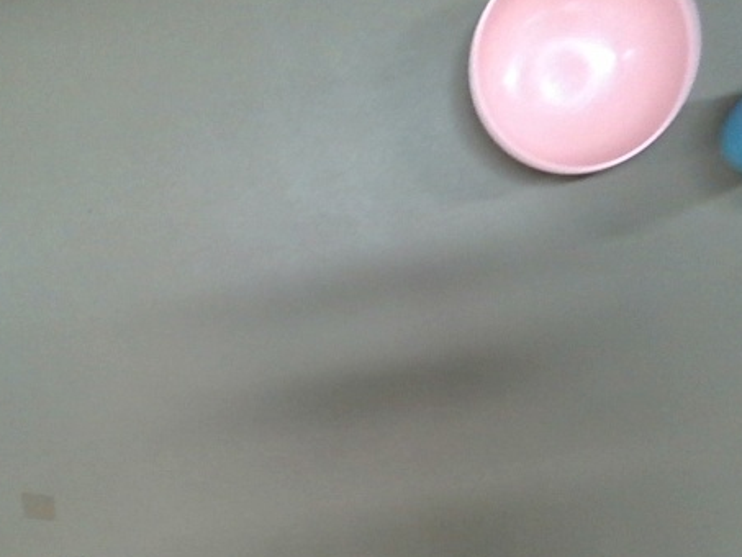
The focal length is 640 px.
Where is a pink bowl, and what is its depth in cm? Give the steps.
Pixel: (587, 41)
Opposite edges: (470, 62), (696, 62)
Size in the image = 696 - 470 = 226 px
Real size: about 13.5 cm
Depth = focal length * real size / size in the image = 640 * 13.5 / 226 = 38.2 cm
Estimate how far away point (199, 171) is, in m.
0.482
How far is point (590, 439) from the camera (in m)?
0.494
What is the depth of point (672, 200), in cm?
45.2
